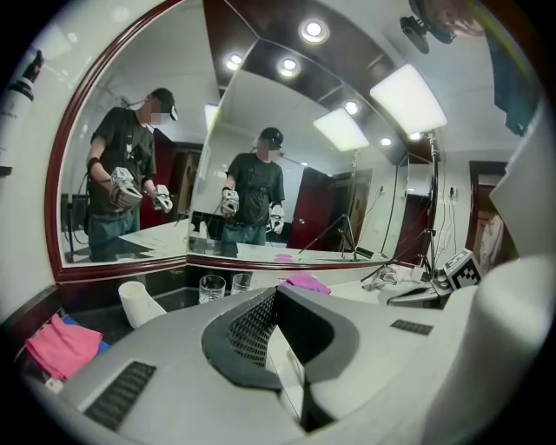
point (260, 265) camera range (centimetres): 47.1
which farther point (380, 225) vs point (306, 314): point (380, 225)
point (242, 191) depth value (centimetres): 101.0
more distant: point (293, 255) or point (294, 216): point (294, 216)
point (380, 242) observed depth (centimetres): 127.8
